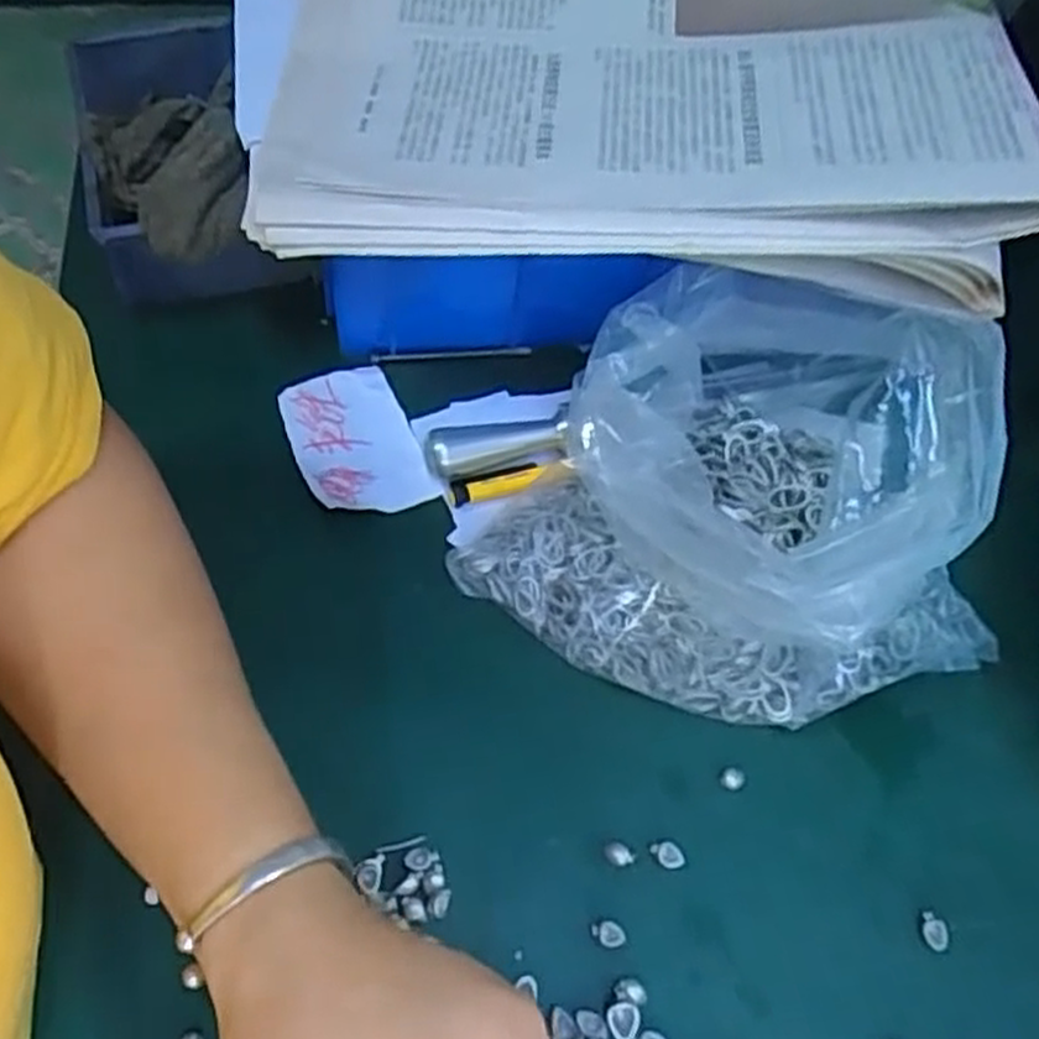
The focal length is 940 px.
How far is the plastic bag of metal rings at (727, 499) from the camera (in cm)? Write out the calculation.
Endpoints: (453, 547), (973, 543)
Physical size ≈ 19.0 cm
Size in pixels = sqrt((973 - 453)^2 + (547 - 543)^2) = 520 px
Distance from the camera = focal length * physical size / size in pixels = 940 * 19.0 / 520 = 34.3 cm
